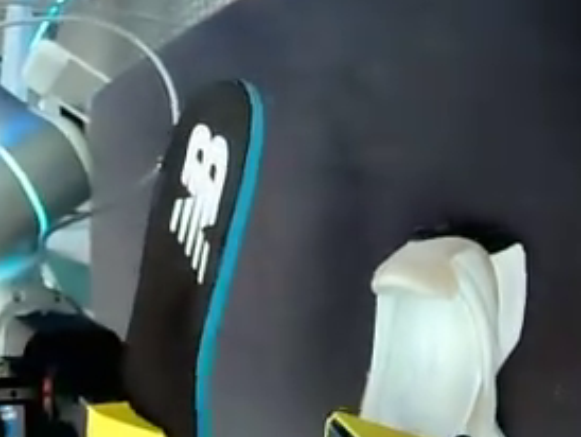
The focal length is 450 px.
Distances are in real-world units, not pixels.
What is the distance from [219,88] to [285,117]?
0.326m

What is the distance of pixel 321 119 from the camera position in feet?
1.476

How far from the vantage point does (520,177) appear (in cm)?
30.5

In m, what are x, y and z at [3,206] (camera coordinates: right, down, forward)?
(-0.241, -0.013, 0.325)

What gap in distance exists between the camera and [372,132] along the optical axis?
40.6 centimetres

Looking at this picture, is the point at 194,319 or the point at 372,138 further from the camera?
the point at 372,138

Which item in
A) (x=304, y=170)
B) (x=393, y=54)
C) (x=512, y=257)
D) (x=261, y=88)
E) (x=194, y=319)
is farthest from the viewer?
(x=261, y=88)

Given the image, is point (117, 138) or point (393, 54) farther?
point (117, 138)

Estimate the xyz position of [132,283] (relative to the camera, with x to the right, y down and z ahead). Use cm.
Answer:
(-28.9, 12.0, 78.5)

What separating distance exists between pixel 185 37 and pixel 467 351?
581mm

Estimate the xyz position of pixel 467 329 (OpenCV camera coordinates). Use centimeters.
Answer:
(11.3, 6.4, 25.7)

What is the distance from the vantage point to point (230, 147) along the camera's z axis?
0.517ft

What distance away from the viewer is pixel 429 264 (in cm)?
25.6

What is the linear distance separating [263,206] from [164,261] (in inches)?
13.41

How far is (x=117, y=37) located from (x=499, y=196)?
2.922 metres

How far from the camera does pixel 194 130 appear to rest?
0.585 feet

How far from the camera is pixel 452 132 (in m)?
0.347

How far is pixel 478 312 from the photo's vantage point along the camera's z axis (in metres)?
0.248

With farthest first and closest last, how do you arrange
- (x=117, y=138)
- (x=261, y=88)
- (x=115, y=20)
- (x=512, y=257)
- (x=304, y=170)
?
(x=115, y=20)
(x=117, y=138)
(x=261, y=88)
(x=304, y=170)
(x=512, y=257)

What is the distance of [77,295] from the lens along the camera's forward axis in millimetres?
1086

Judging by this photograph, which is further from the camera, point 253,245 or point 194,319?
point 253,245

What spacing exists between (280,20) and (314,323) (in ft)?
1.105

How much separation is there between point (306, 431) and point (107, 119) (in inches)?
28.93
